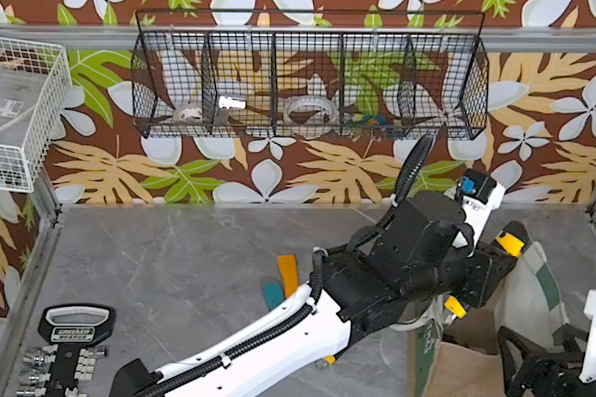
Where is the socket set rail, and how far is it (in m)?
(66, 332), 1.013 m
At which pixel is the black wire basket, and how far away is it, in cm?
(356, 73), 97.9 cm
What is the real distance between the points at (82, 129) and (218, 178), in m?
0.280
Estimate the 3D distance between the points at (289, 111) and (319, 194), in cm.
29.6
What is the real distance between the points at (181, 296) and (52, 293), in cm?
25.1
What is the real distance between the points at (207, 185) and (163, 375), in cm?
78.1
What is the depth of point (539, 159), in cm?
116.6
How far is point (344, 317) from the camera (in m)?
0.534
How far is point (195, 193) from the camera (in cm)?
124.9
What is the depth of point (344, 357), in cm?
100.9
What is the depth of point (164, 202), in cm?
126.0
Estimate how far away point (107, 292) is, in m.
1.090
